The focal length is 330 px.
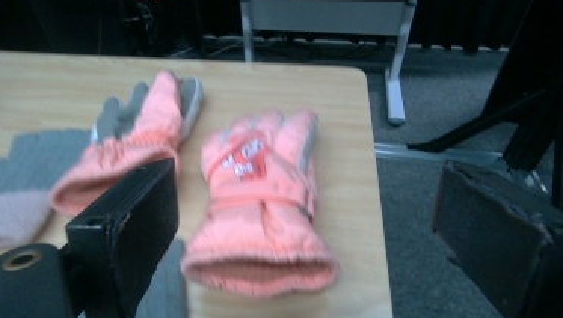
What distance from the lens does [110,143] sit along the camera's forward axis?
0.921 ft

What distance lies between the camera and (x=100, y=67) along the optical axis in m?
0.499

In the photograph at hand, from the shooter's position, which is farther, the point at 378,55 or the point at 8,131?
the point at 378,55

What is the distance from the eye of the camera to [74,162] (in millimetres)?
310

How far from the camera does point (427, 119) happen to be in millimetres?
1460

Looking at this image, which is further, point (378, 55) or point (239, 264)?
point (378, 55)

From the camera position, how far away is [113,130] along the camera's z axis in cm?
29.9

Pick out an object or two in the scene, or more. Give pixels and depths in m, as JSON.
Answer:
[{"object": "grey palm", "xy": [132, 112], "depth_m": 0.323}]

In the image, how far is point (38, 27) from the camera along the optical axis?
1.190m

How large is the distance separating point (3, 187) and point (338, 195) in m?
0.306

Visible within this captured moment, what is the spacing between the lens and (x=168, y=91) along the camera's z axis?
33.2 centimetres

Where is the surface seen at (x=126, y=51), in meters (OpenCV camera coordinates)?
(-0.730, -0.503, 1.516)

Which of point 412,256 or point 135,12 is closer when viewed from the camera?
point 412,256

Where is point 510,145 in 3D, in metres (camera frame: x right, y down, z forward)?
(0.824, -0.049, 1.195)

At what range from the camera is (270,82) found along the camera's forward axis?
453 millimetres

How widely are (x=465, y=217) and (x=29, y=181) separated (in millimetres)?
348

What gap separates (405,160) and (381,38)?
1.114m

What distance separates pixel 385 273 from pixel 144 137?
22.7 cm
